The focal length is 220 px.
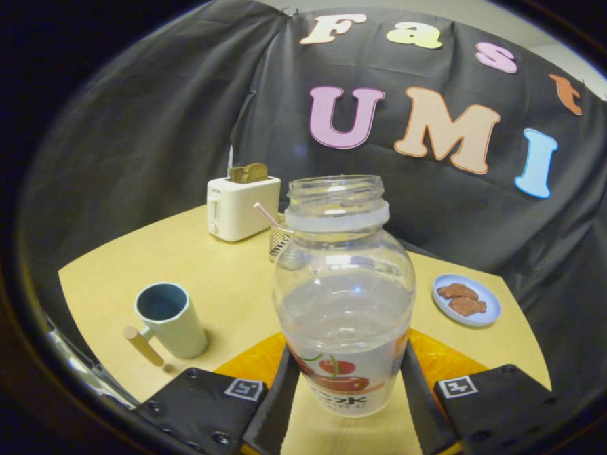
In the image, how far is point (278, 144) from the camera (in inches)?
36.86

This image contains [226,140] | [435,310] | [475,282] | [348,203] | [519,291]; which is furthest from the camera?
[226,140]

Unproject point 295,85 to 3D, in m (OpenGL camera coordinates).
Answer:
(-0.083, 0.723, -0.802)

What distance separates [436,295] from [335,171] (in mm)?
633

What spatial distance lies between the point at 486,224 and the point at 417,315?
0.520m

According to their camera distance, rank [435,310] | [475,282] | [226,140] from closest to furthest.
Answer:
[435,310]
[475,282]
[226,140]

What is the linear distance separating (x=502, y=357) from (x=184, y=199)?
1.286 metres

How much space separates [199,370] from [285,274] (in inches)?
2.88

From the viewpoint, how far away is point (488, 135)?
49.3 cm

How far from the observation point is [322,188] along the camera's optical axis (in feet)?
0.279

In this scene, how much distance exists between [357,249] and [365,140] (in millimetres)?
777

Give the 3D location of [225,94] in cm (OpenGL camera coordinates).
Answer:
(-42.1, 72.2, -83.2)

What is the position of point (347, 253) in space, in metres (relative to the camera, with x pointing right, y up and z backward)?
(0.017, -0.012, -0.086)

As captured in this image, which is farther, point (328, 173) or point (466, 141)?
point (328, 173)

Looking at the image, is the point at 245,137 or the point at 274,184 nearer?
the point at 274,184

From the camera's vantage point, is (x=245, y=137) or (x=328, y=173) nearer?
(x=328, y=173)

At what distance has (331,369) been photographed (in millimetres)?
84

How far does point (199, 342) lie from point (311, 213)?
0.932 feet

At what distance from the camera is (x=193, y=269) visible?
44.9 centimetres

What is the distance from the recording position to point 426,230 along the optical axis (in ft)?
2.352

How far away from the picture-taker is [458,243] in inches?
25.98

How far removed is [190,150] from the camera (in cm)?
87.2

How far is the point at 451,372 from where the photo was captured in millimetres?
66
